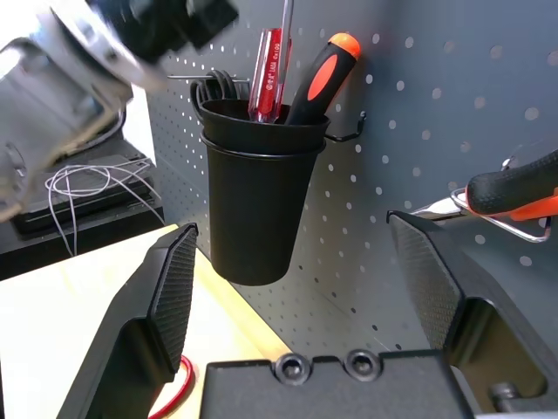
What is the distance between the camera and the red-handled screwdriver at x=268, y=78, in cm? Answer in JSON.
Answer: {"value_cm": 20.6}
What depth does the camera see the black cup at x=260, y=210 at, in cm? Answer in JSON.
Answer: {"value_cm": 20.2}
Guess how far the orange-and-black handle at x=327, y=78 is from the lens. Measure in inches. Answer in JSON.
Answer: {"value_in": 7.8}
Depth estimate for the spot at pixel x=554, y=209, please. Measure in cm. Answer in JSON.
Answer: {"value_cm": 13.8}
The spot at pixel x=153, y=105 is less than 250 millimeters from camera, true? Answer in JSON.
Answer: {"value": false}
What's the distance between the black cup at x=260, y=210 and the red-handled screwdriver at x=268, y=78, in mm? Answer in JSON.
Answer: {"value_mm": 80}
